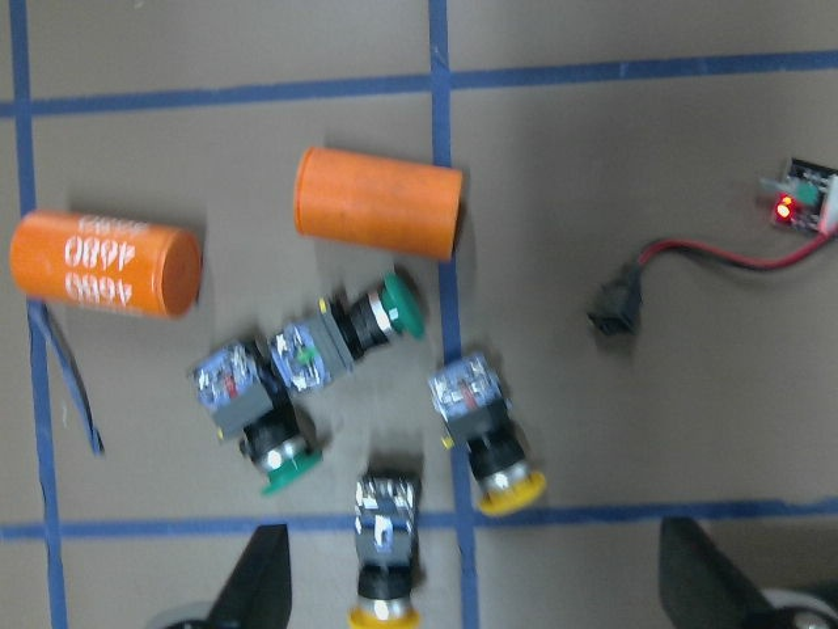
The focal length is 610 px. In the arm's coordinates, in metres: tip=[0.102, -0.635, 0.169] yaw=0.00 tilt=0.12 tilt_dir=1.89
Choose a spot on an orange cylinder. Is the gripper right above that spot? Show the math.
Orange cylinder: pixel (362, 199)
Spot straight below the gripper: (461, 428)
Offset right in the image ≈ -0.046 m
Offset up in the image ≈ 0.116 m
Image right, in the arm's axes = (cos(yaw), sin(yaw)) = (cos(0.00), sin(0.00)) = (1.000, 0.000)
Image up, in the arm's axes = (-sin(yaw), cos(yaw)) = (0.000, 1.000)
Move = offset right * image right + offset up * image up = -0.046 * (1.000, 0.000) + 0.116 * (0.000, 1.000) = (-0.046, 0.116) m
Goal = tip + move = (0.102, -0.635) + (-0.046, 0.116) = (0.056, -0.519) m
Distance to move = sqrt((-0.046)^2 + 0.116^2) = 0.125 m
Lined up (within 0.02 m)? 0.125 >= 0.02, so no
